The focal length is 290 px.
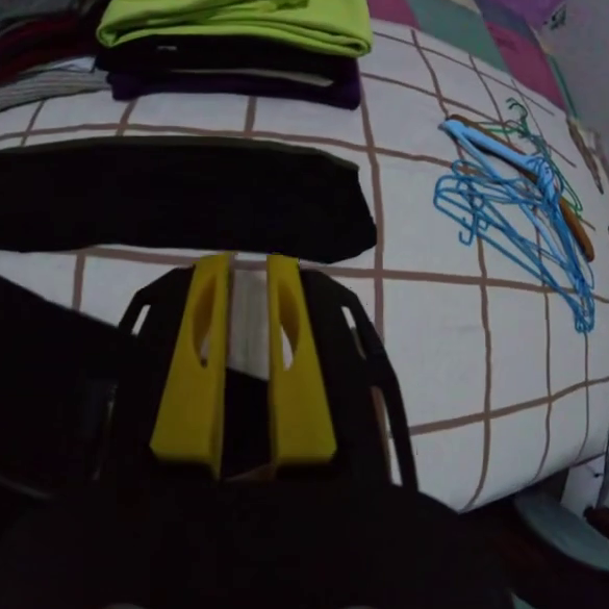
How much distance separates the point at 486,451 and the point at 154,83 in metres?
0.763

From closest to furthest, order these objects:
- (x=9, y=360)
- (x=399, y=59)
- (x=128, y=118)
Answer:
(x=9, y=360) → (x=128, y=118) → (x=399, y=59)

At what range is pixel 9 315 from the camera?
0.802ft

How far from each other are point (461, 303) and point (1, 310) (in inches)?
25.45

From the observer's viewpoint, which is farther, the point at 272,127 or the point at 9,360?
the point at 272,127

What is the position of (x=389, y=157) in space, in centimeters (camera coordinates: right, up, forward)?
(14.3, 23.0, 42.5)

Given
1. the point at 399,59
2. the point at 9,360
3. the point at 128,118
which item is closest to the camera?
the point at 9,360

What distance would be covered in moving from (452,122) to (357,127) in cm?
20.1

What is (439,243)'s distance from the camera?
41.6 cm

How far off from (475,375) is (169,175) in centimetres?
51.6

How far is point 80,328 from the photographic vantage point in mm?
274

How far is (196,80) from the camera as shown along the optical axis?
0.345 metres

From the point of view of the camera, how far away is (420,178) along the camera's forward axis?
0.430m

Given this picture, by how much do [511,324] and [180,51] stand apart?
0.648 meters

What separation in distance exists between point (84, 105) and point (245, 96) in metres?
0.278

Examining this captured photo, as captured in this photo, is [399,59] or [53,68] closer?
[53,68]

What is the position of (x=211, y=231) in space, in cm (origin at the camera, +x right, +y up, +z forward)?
(-11.3, 9.1, 33.8)

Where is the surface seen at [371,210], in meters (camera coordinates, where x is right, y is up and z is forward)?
(0.097, 0.130, 0.397)

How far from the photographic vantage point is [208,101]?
377 mm

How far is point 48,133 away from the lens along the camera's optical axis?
0.985ft

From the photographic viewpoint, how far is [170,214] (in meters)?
0.328

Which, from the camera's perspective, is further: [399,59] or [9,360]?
[399,59]

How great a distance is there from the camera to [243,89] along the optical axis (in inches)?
14.97
